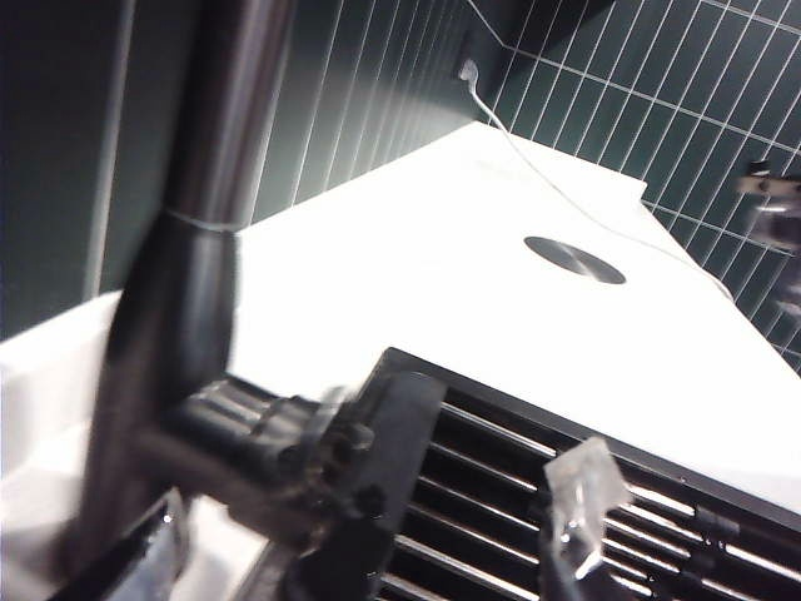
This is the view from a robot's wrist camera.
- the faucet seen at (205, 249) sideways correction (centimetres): left: 5.0
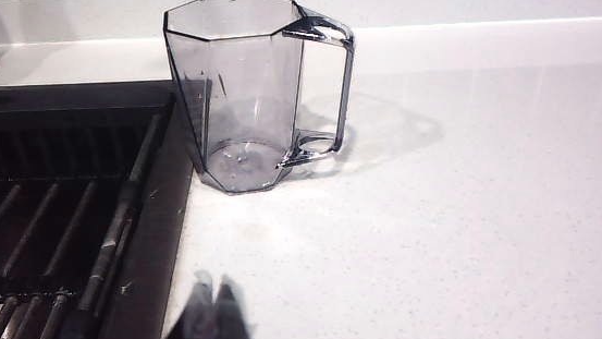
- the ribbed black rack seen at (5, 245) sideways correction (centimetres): left: 17.8
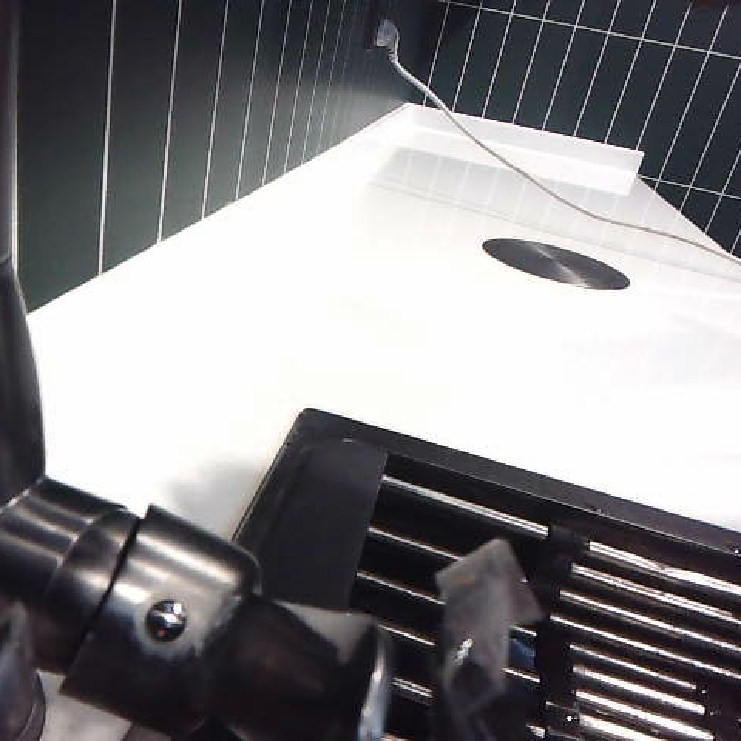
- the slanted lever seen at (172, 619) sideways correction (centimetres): left: 1.5
